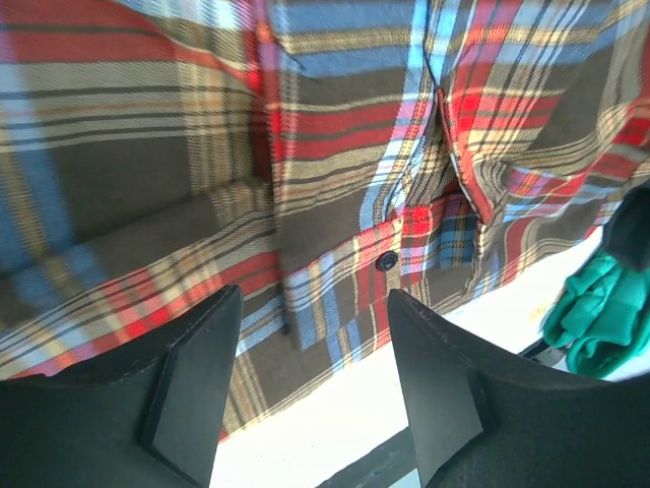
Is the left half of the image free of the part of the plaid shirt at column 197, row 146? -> No
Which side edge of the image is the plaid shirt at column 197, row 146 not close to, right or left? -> Right
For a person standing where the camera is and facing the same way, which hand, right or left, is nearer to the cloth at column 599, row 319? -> Right
